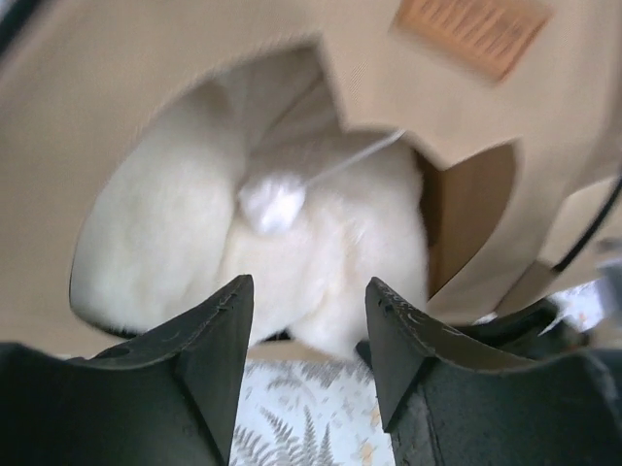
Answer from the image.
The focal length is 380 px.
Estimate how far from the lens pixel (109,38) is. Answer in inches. 4.3
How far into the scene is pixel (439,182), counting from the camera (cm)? 32.3
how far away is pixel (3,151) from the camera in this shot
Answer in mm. 116
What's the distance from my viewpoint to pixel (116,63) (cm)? 11.3
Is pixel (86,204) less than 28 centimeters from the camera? Yep.
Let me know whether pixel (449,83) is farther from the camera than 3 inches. Yep.
